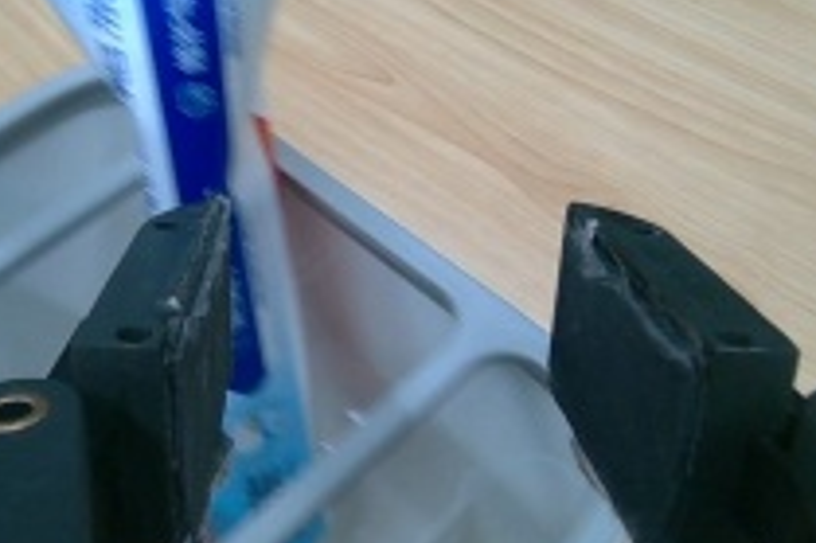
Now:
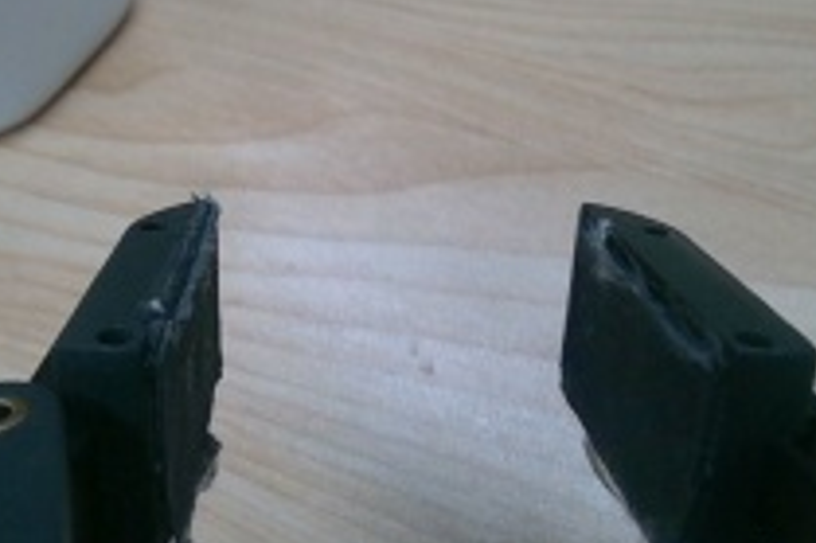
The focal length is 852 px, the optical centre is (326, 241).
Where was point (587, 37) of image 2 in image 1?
out of view
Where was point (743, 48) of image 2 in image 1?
out of view
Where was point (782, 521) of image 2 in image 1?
on the gripper
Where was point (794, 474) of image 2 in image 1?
on the gripper
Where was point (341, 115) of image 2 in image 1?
out of view
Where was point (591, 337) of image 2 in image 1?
on the gripper
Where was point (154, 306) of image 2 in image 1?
on the gripper
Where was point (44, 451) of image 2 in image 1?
on the gripper
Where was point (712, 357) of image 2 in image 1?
on the gripper
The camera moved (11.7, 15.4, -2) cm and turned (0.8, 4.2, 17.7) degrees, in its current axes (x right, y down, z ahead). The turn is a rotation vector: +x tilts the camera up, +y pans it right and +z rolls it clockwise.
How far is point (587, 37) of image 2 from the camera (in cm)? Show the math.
In image 1: out of view, so can't triangulate
Depth by eye: about 19.2 cm
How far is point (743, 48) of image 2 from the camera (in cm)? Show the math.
In image 1: out of view, so can't triangulate
Depth by eye: about 18.1 cm
